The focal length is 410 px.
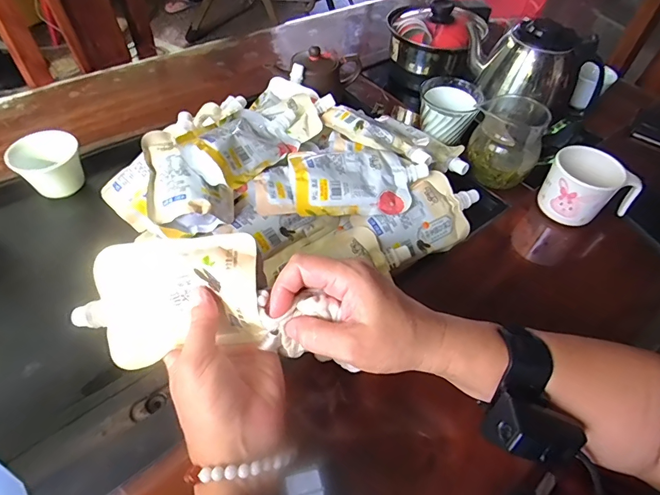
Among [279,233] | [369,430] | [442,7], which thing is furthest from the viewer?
[442,7]

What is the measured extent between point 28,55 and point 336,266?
121.9cm

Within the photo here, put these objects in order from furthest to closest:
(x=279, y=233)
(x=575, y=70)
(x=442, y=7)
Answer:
(x=442, y=7) > (x=575, y=70) > (x=279, y=233)

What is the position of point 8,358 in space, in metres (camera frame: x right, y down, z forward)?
(-0.294, 0.101, 0.385)

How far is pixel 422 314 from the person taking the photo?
0.299 metres

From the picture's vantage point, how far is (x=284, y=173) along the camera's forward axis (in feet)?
1.507

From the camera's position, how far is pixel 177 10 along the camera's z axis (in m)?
2.347

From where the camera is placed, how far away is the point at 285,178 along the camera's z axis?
0.455 metres

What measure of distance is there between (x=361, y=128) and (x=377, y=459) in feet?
1.148

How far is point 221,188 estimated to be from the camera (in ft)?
1.444

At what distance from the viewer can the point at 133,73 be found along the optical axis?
0.667 meters

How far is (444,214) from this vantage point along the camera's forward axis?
0.457m

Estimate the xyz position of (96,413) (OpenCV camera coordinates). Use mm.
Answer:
(-197, 140, 356)

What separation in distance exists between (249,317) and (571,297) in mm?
349

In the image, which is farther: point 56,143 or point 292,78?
point 292,78

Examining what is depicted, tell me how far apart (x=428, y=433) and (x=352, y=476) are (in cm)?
6.7

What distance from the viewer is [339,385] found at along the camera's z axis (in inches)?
13.25

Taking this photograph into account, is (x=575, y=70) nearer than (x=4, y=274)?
No

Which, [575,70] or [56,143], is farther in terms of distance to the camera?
[575,70]

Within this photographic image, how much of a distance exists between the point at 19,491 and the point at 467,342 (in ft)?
1.073

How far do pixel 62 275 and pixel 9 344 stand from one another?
0.413 ft

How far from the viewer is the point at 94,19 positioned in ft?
3.734

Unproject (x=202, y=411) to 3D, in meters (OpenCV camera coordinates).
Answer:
(-0.079, 0.102, 0.262)
